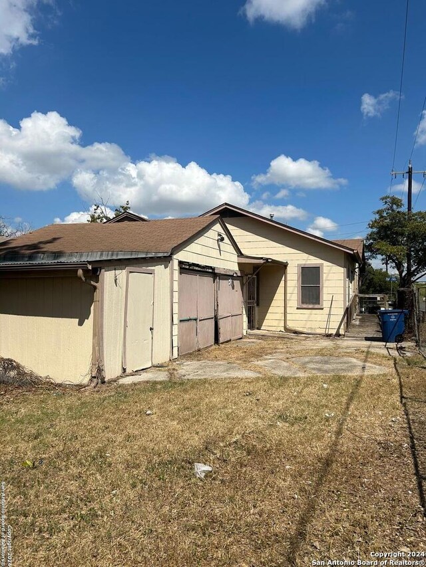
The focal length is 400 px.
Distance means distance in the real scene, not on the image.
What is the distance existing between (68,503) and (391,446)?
11.0ft

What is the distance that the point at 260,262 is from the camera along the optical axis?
537 inches

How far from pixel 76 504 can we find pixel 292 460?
2.07 meters

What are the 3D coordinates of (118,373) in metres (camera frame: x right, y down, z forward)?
(-1.79, 1.70, 7.46)

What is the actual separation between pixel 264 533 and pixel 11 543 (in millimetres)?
1784

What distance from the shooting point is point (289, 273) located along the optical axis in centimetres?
1504

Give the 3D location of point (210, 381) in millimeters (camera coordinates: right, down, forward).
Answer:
(-43, 1809, 7309)

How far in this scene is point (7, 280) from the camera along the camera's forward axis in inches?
305

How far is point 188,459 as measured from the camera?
403 centimetres

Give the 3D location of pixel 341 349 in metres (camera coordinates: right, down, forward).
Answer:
(3.61, 1.87, 11.12)

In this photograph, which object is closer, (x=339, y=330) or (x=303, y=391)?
(x=303, y=391)

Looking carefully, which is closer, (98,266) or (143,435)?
(143,435)

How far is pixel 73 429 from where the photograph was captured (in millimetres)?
4824

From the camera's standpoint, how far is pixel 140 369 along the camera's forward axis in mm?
8164

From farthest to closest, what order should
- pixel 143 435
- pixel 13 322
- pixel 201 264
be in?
pixel 201 264 → pixel 13 322 → pixel 143 435

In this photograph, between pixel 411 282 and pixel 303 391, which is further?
pixel 411 282

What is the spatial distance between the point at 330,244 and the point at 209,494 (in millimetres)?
11849

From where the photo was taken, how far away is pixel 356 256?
14.8 m

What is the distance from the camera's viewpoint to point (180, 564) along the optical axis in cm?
256

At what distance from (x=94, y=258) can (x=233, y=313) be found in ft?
20.3

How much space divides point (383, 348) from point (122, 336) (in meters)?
7.61

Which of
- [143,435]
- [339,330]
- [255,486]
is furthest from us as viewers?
[339,330]

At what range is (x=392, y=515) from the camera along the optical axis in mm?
3070
